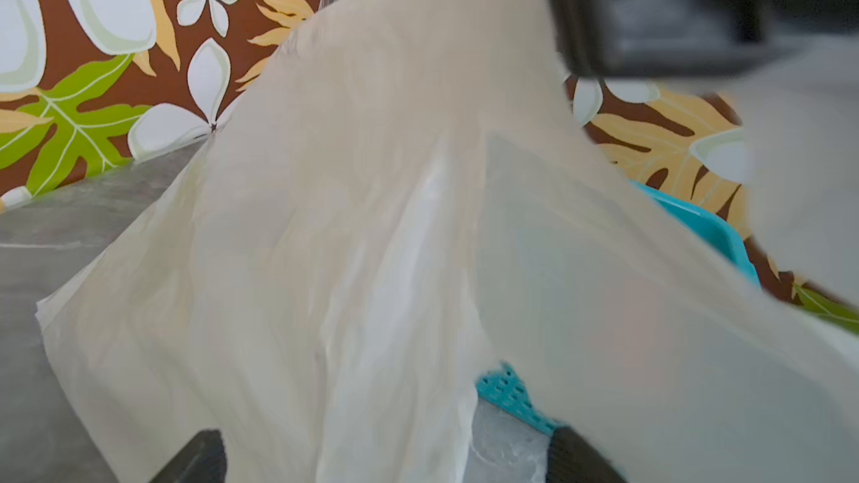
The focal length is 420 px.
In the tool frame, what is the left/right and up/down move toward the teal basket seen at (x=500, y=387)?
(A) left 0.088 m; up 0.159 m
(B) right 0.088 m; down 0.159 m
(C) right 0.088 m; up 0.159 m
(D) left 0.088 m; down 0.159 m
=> B
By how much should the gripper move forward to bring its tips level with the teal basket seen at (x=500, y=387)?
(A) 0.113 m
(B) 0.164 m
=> B
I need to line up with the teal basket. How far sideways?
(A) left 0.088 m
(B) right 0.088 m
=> B
